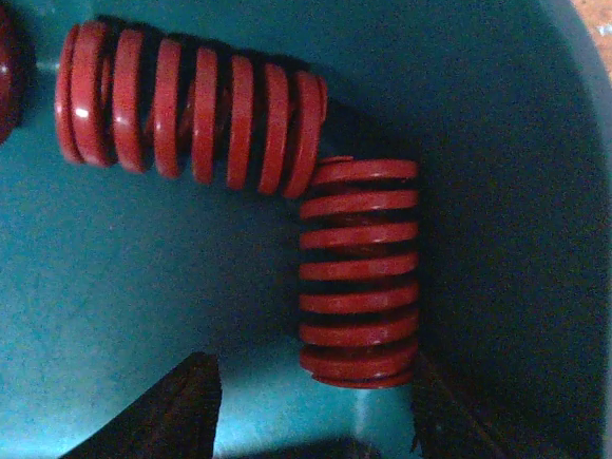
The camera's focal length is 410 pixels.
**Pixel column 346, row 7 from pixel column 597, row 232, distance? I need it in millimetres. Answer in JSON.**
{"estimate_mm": 54}

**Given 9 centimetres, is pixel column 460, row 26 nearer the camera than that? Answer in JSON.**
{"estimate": true}

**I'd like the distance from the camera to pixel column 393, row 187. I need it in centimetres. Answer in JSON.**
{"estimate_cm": 9.3}

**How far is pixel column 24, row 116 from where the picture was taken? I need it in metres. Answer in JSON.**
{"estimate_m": 0.093}

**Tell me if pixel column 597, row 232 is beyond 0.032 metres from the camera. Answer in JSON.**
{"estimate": true}

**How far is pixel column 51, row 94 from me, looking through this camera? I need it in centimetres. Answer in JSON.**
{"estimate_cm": 9.4}

